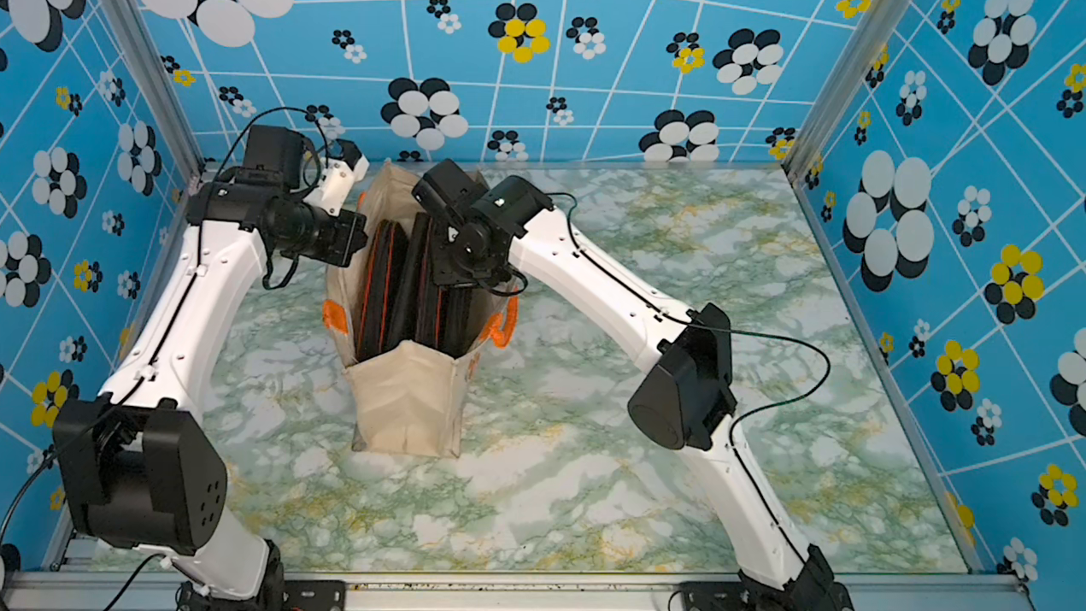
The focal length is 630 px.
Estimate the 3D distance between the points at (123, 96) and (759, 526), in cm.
107.0
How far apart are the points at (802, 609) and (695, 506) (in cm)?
20.2
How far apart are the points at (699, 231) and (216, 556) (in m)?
0.91
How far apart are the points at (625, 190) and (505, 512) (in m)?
0.63
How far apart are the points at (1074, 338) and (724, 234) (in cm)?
48.2
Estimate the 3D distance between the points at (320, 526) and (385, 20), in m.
0.76
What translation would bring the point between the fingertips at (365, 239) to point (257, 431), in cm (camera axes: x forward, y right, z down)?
6.5, -16.4, 27.6
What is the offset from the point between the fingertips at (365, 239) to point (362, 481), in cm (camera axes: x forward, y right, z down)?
1.8, -0.6, 32.9
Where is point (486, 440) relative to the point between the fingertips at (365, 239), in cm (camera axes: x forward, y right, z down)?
5.8, 16.4, 28.7
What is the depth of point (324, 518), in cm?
82.7
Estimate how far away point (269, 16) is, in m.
1.03
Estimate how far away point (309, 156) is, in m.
0.68
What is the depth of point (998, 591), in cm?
79.6
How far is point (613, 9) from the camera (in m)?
1.01
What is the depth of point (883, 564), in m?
0.79
